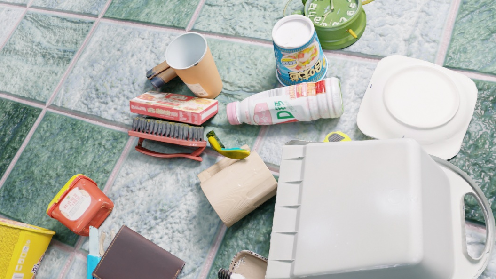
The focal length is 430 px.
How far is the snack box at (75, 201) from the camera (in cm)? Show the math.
Opposite edges: (96, 183), (62, 224)
Actual size parallel to the image plane ~ 9.5 cm
Size in pixels = sqrt((96 - 62)**2 + (224 - 183)**2) = 53 px
Distance = focal length * actual size / size in pixels = 430 * 9.5 / 53 = 77.1 cm
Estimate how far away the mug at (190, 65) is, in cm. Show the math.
Opposite edges: (186, 32), (212, 99)
Actual size parallel to the image plane ~ 13.1 cm
Size in pixels = sqrt((212 - 186)**2 + (99 - 32)**2) = 72 px
Distance = focal length * actual size / size in pixels = 430 * 13.1 / 72 = 78.2 cm
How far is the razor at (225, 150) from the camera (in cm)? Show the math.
Opposite edges: (206, 134), (247, 156)
Actual size parallel to the image plane ~ 7.7 cm
Size in pixels = sqrt((247 - 206)**2 + (156 - 134)**2) = 47 px
Distance = focal length * actual size / size in pixels = 430 * 7.7 / 47 = 70.4 cm
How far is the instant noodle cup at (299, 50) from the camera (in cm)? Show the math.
Opposite edges: (297, 14), (297, 84)
Actual size parallel to the image plane ~ 12.2 cm
Size in pixels = 84 - 14 = 70 px
Distance = focal length * actual size / size in pixels = 430 * 12.2 / 70 = 74.9 cm
